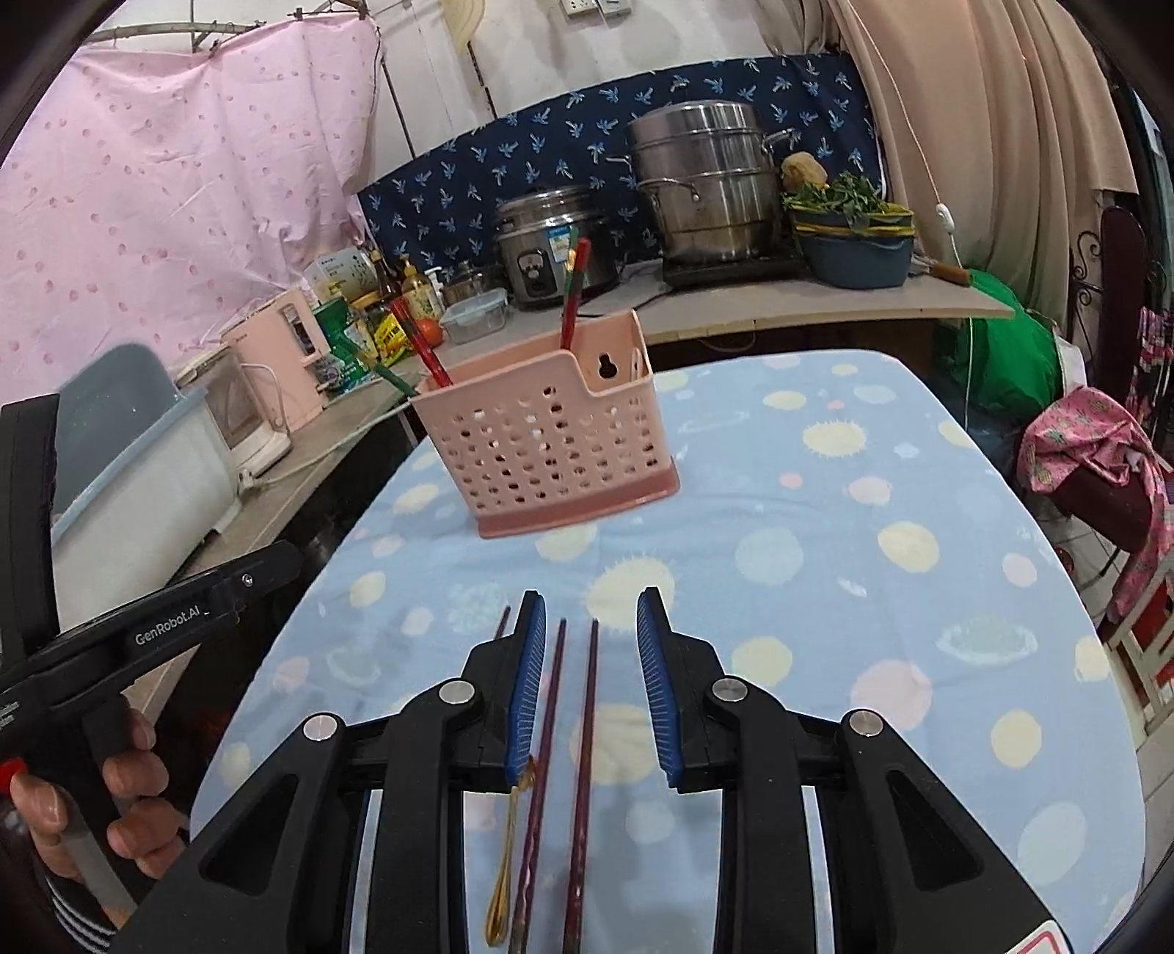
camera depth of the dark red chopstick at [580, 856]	17.0 centimeters
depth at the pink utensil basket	34.1 centimeters
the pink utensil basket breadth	17.8 centimeters
